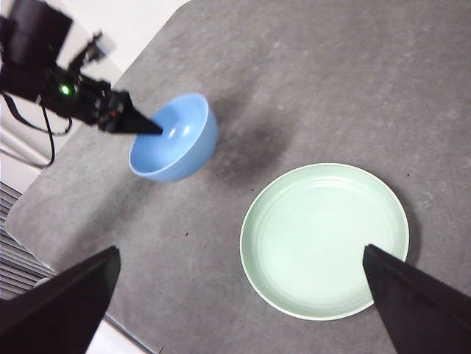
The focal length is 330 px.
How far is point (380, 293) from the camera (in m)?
0.11
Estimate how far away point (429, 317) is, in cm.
8.5
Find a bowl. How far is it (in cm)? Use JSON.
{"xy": [176, 140], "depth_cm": 51.0}
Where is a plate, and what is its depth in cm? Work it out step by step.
Location: (324, 240)
Edge pixels: (272, 306), (371, 174)
Apparent size = sqrt((371 - 272)^2 + (306 - 174)^2) = 165 px
Actual size ≈ 19.6 cm
Distance = focal length * actual size / apparent size = 330 * 19.6 / 165 = 39.2 cm
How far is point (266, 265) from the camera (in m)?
0.42
